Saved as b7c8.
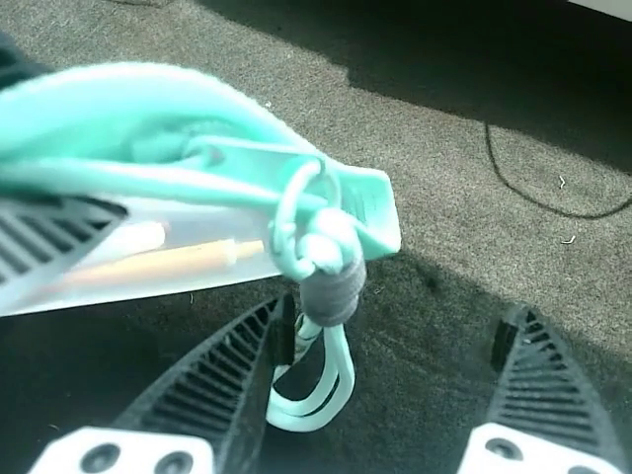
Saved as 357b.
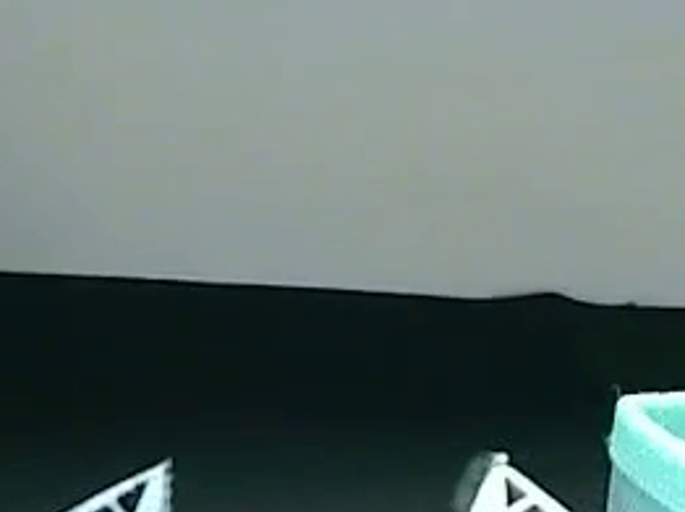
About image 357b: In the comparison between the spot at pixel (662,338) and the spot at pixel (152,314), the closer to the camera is the spot at pixel (152,314).
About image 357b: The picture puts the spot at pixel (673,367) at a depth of 50.4cm.
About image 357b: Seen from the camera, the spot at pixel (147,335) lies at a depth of 41.8cm.
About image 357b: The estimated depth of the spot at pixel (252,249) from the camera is 47.0cm.
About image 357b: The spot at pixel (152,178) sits 44.6cm from the camera.
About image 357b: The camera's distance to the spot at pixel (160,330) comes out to 42.2cm.
